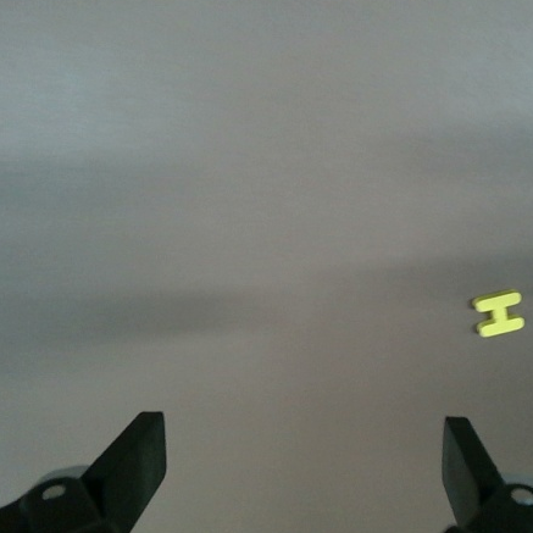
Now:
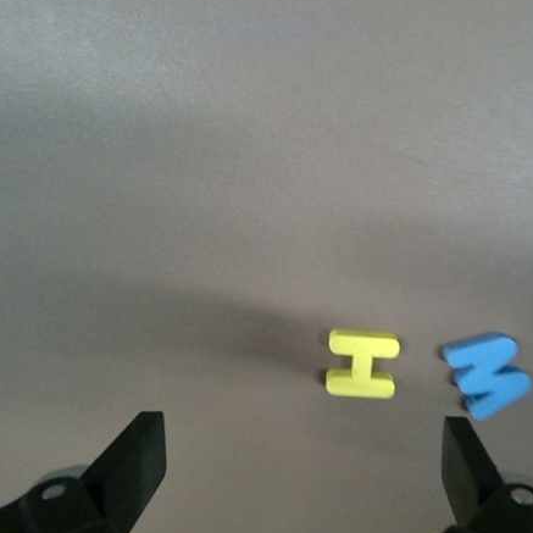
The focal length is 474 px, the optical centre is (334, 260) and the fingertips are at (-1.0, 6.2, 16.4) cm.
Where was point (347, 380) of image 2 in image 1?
[492, 325]
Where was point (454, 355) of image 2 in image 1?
out of view
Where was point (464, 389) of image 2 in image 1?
out of view
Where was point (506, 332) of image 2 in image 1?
out of view
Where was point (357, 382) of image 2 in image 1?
[499, 325]
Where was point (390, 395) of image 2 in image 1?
[522, 326]
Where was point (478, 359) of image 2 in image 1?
out of view
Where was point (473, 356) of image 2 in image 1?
out of view
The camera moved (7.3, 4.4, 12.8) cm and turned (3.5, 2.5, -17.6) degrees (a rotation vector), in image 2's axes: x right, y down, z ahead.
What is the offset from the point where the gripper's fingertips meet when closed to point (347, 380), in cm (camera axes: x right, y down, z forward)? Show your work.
In image 1: (492, 325)
Lens distortion: small
Without the rotation = (492, 325) rotated by (-3.5, -2.5, 17.6) degrees = (440, 395)
Parallax in x = 440 - 347 = 93 px
Pixels from centre = 440 - 334 = 106 px
Depth = (focal length × move right - pixels from centre × move ahead) / parallax = (474 × 7.3 - 106 × 12.8) / 93 = (3460.2 - 1356.8) / 93 = 2103.4 / 93 = 22.6 cm
Right of the camera = (x - centre x) × depth / focal length = (347 - 334) × 22.6 / 474 = 0.6 cm
Down from the camera = (y - centre y) × depth / focal length = (380 - 260) × 22.6 / 474 = 5.7 cm
Offset = (right, down, depth) - fingertips = (0.6, 5.7, 22.6) - (-1.0, 6.2, 16.4) = (1.6, -0.5, 6.2) cm
Between the fingers? no
